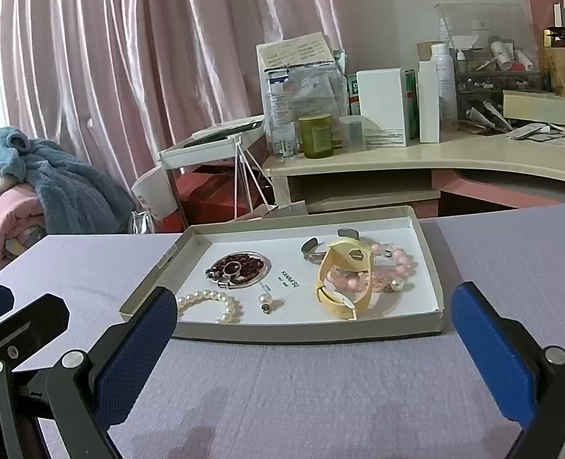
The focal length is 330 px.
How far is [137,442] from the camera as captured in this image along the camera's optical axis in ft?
0.630

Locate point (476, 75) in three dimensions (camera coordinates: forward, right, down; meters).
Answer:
(0.766, 0.562, -0.440)

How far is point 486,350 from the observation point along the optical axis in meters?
0.072

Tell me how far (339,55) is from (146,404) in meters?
0.862

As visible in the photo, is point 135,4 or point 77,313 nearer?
point 77,313

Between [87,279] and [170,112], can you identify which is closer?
[87,279]

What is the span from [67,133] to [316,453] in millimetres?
1523

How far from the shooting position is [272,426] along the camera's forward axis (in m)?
0.197

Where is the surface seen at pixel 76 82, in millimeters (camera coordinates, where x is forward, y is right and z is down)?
(1085, -879, -576)

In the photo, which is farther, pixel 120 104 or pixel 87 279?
pixel 120 104

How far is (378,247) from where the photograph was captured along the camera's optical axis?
34.8 centimetres

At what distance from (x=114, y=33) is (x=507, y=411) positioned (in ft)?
4.340

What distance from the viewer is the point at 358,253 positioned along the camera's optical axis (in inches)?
12.17

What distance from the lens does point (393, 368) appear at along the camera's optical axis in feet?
0.716

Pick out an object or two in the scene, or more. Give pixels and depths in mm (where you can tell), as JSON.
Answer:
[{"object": "round dish", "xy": [238, 266], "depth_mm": 375}, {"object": "beige curved desk", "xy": [503, 158], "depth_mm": 555}, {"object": "yellow band", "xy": [343, 279]}, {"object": "small pearl earring", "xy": [266, 302], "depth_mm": 308}, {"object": "silver cuff", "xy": [316, 249]}, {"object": "pearl bracelet", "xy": [211, 306]}]

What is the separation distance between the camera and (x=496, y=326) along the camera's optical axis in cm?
6.9

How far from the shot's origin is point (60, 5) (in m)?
0.921

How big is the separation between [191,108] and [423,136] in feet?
2.552
